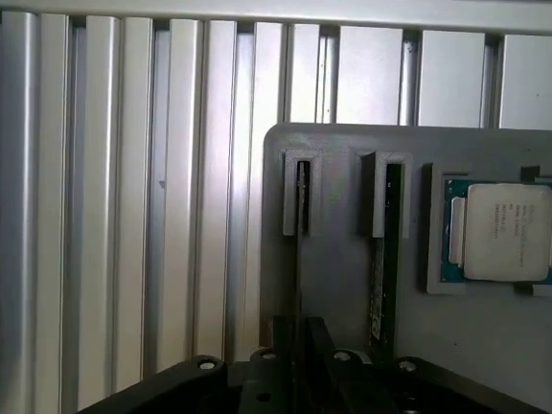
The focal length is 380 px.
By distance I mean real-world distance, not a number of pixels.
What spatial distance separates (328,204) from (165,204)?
0.257 ft

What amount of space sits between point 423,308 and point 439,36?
129 millimetres

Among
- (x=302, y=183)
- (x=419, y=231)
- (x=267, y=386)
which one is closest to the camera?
(x=267, y=386)

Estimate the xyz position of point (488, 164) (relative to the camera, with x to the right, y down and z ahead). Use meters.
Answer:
(0.098, -0.020, 0.176)

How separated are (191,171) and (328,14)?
99 millimetres

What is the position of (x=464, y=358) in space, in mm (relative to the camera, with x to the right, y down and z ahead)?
(89, 72, 178)

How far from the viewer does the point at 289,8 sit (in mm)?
179

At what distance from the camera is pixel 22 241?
0.180 m

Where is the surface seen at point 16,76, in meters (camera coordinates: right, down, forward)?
(-0.125, -0.063, 0.178)

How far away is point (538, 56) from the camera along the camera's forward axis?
0.598ft

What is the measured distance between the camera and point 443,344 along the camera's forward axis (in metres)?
0.177

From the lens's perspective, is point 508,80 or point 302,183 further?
point 508,80

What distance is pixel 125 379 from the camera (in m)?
0.183

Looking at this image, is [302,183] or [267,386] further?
[302,183]

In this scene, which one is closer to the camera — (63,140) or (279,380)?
(279,380)

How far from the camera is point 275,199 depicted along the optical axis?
0.574ft

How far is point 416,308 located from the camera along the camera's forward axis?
177mm

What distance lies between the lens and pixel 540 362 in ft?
0.586

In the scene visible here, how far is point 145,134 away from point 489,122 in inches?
6.58

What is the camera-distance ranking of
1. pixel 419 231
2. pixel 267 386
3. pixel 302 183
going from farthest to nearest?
pixel 419 231, pixel 302 183, pixel 267 386

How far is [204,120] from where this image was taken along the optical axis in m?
0.181

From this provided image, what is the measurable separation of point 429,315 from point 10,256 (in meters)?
0.204

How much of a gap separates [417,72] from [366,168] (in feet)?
0.192
